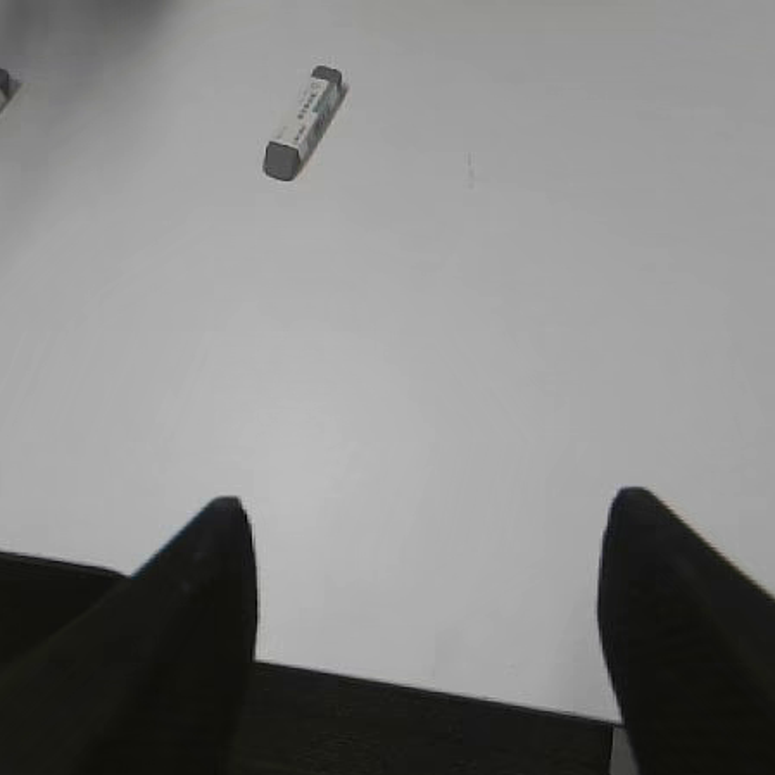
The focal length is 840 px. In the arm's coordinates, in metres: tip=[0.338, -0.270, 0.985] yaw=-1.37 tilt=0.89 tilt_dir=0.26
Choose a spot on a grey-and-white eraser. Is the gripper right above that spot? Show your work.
Grey-and-white eraser: at (299, 137)
Where the gripper would land: (464, 708)
Error right in the picture ≈ -0.071 m
Error up in the picture ≈ 0.256 m
Picture right, in the arm's axes = (cos(yaw), sin(yaw)) = (cos(-1.37), sin(-1.37)) = (0.199, -0.980)
Picture up, in the arm's axes = (-sin(yaw), cos(yaw)) = (0.980, 0.199)
Move = error right * picture right + error up * picture up = -0.071 * (0.199, -0.980) + 0.256 * (0.980, 0.199) = (0.237, 0.121) m
Target = tip + move = (0.338, -0.270) + (0.237, 0.121) = (0.575, -0.149) m
Distance to move = sqrt(0.237^2 + 0.121^2) = 0.266 m
Lined up (within 0.02 m)? 0.266 >= 0.02, so no
